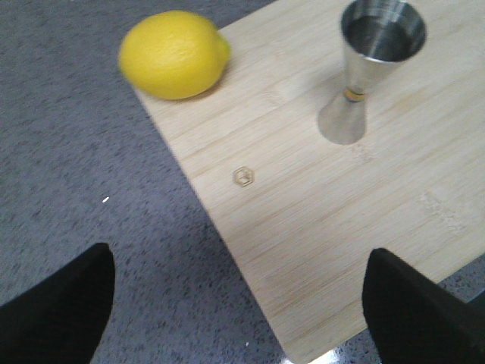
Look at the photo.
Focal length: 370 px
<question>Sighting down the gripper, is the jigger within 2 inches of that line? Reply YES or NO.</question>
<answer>NO</answer>
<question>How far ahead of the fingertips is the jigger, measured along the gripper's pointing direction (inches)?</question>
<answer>roughly 5.5 inches</answer>
